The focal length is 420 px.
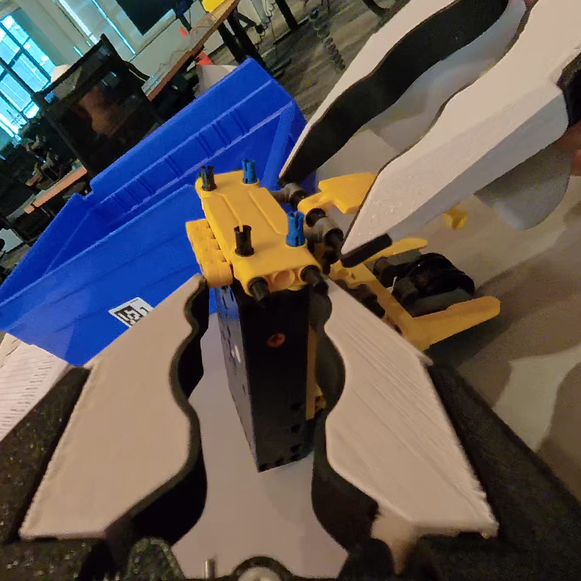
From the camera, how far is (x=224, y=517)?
0.204 metres

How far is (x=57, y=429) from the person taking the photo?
0.241 feet

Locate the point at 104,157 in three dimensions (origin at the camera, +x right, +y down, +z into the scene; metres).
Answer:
(-0.837, -0.579, 1.875)

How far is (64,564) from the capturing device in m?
0.053

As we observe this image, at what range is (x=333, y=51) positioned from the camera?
180.6cm

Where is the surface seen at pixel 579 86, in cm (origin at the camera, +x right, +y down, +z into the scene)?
(6.6, -4.7, 10.8)

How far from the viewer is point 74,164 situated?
2097 mm

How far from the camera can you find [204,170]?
0.530 ft

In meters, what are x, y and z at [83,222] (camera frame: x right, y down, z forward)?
(-0.252, -0.080, 0.499)

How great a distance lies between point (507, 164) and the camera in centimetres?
11.8

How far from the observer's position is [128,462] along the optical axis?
0.224ft

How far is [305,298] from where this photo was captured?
13.4 centimetres
